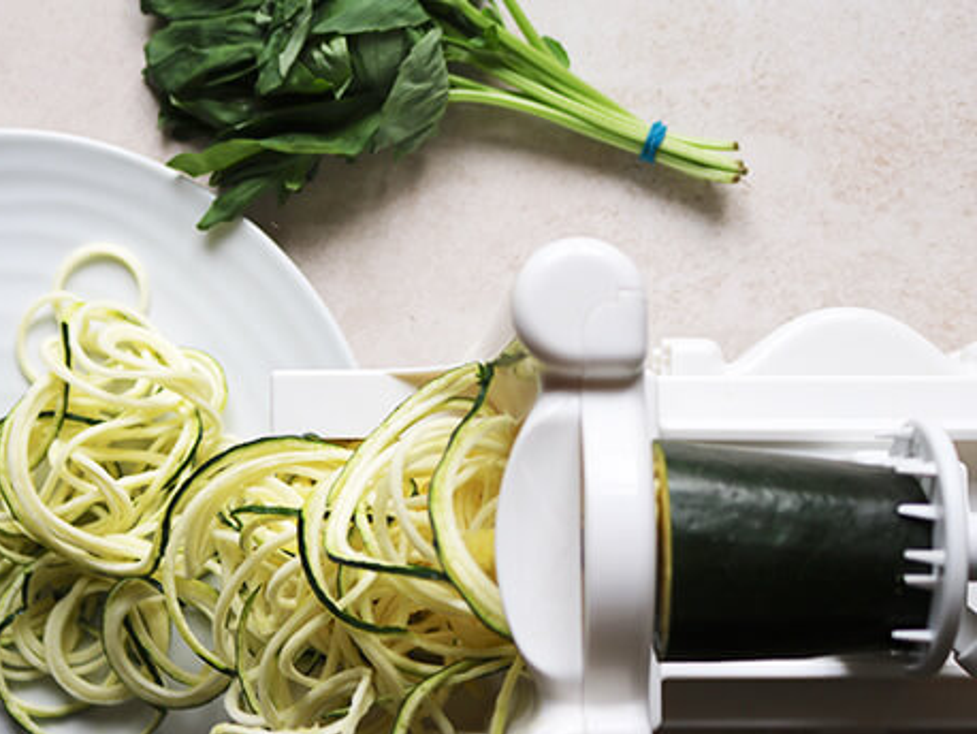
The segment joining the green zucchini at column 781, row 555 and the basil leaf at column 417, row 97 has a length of 22.1 centimetres.
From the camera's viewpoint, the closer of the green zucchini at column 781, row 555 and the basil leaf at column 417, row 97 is the green zucchini.
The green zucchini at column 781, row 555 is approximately 5.5 centimetres in width.
